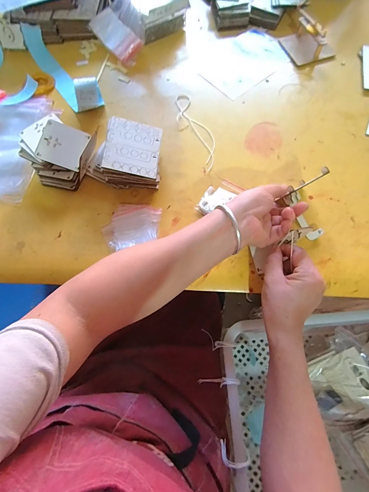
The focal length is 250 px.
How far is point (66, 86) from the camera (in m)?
0.511
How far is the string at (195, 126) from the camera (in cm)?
50.7
